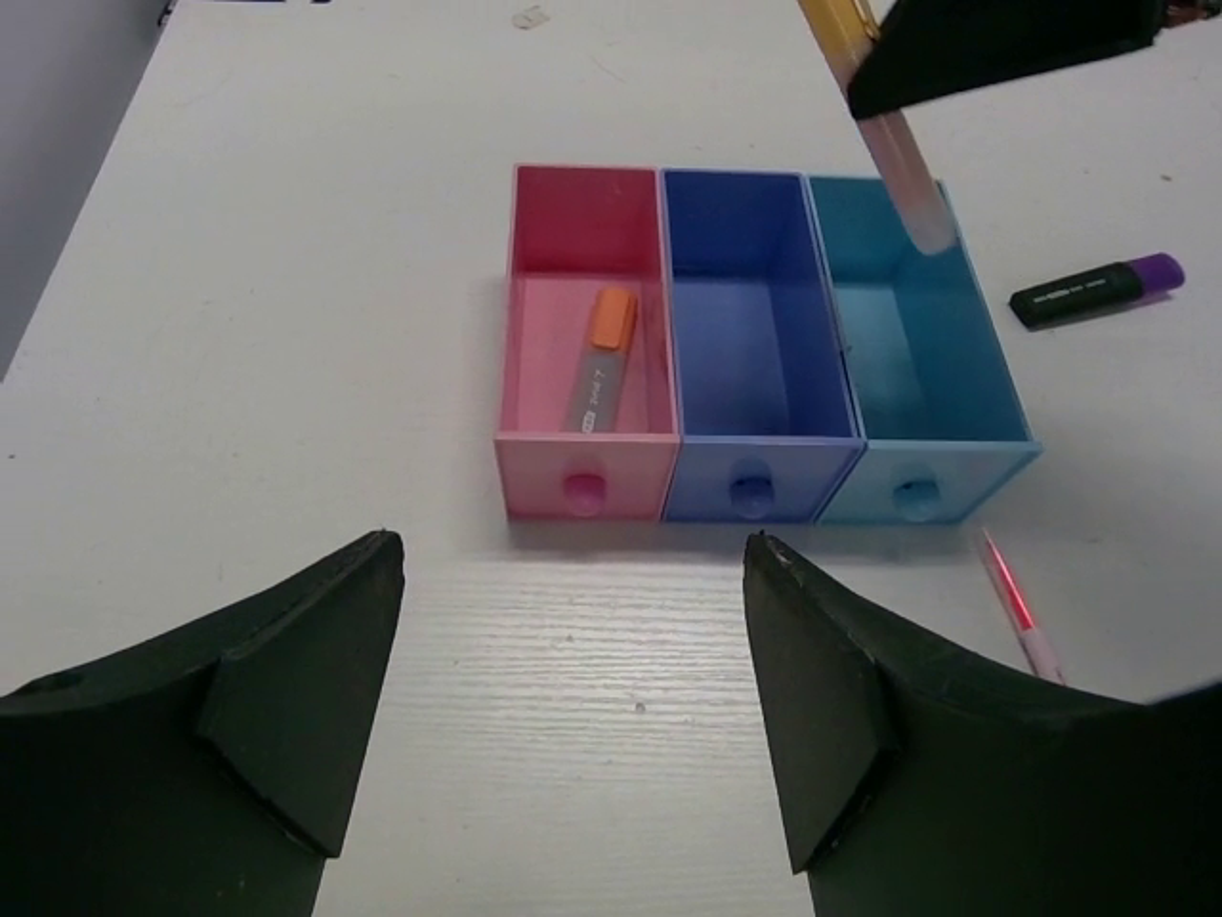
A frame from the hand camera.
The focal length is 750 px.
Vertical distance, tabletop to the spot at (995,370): 6.5 centimetres
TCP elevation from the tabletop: 18.8 centimetres
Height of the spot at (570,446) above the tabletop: 6.8 centimetres
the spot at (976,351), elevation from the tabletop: 5.7 centimetres
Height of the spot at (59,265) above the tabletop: 0.0 centimetres
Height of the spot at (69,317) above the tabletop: 0.0 centimetres
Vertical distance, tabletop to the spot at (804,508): 1.7 centimetres
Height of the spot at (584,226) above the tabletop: 3.4 centimetres
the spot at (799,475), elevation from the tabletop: 4.7 centimetres
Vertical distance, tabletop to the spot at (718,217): 4.3 centimetres
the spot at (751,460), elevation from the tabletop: 6.0 centimetres
